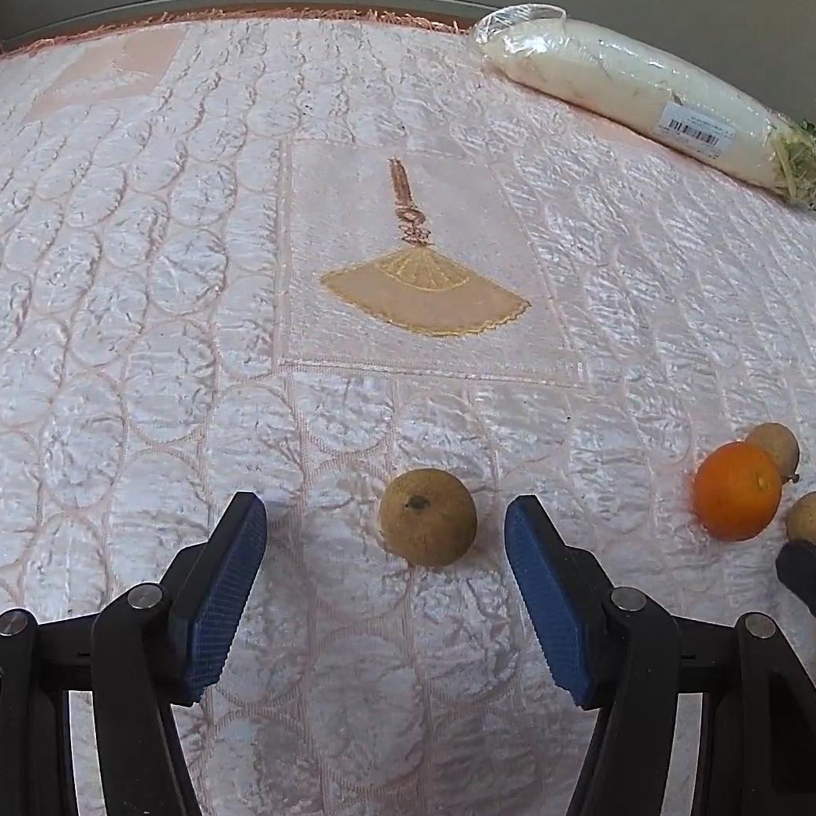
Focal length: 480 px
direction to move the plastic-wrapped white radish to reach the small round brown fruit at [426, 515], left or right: left
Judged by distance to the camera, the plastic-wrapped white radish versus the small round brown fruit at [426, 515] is farther.
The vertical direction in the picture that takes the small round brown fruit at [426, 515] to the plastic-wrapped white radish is up.
